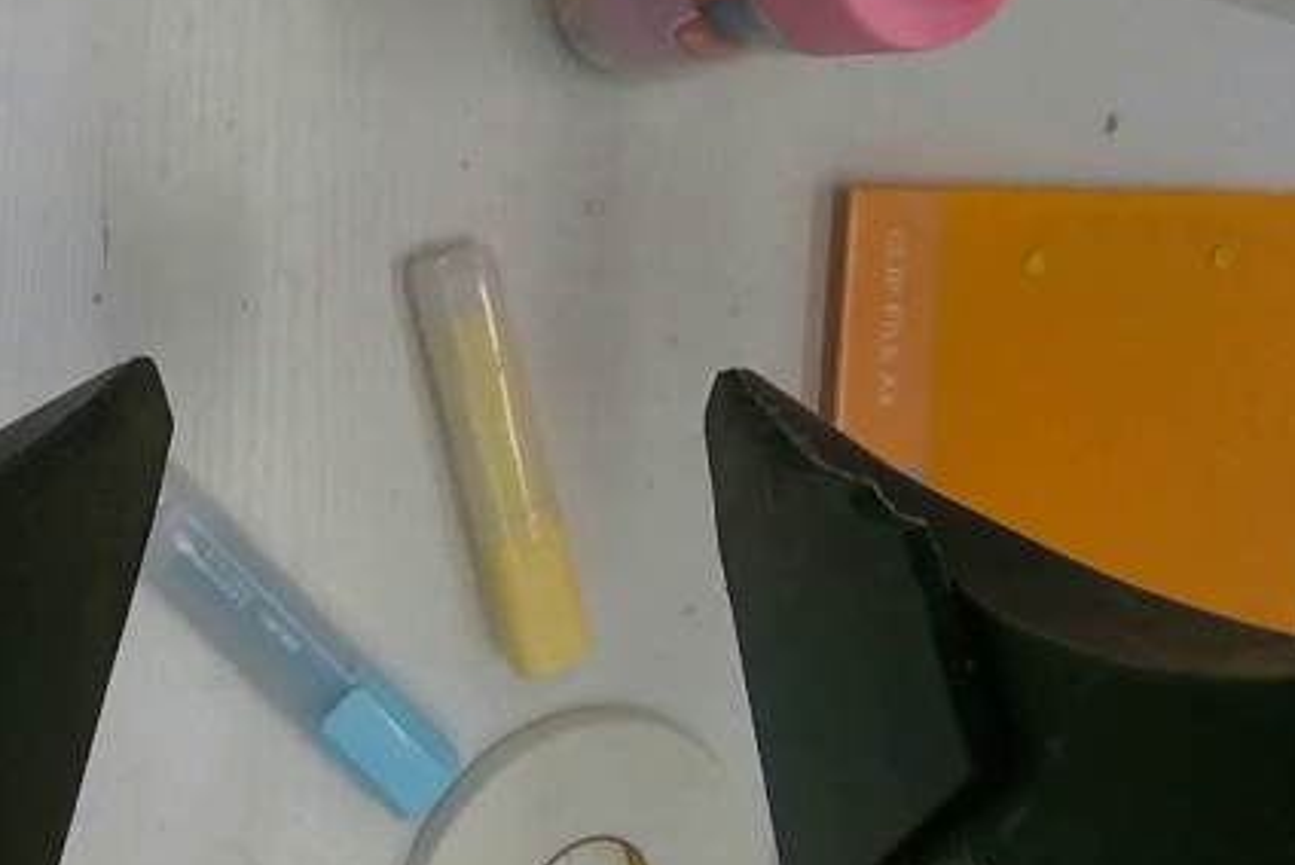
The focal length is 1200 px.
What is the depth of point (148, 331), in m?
0.29
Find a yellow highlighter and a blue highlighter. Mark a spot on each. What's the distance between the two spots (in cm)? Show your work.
Yellow highlighter: pixel (499, 463), depth ≈ 31.2 cm
Blue highlighter: pixel (285, 658), depth ≈ 29.8 cm
Gap across the image ≈ 7.1 cm
Depth gap = 31.2 - 29.8 = 1.4 cm
Total distance = √(gap across the image² + depth gap²) = √(7.1² + 1.4²) = 7.2 cm
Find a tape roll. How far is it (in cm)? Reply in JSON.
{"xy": [575, 857], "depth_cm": 34.6}
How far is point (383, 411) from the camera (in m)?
0.31
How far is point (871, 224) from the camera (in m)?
0.35
